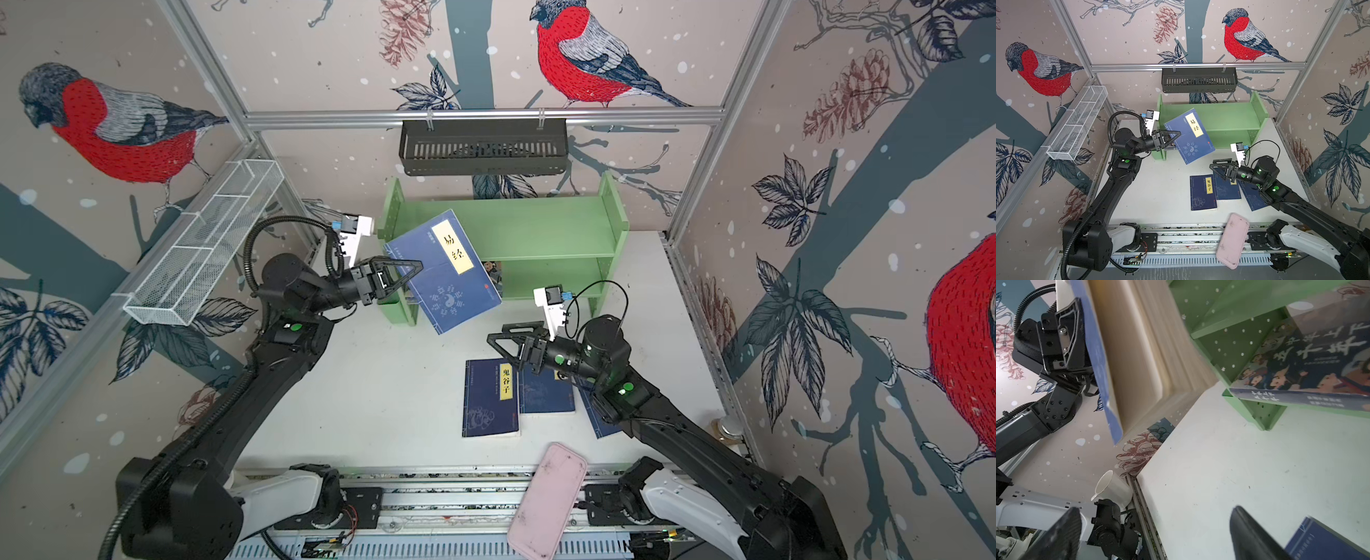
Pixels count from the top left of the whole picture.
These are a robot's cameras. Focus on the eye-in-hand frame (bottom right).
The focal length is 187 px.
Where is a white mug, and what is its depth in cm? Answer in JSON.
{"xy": [1113, 489], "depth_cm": 60.2}
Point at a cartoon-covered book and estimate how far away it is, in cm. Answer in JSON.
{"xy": [1337, 360], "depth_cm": 22.6}
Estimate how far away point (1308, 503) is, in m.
0.288
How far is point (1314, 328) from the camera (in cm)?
29.4
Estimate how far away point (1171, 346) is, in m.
0.084
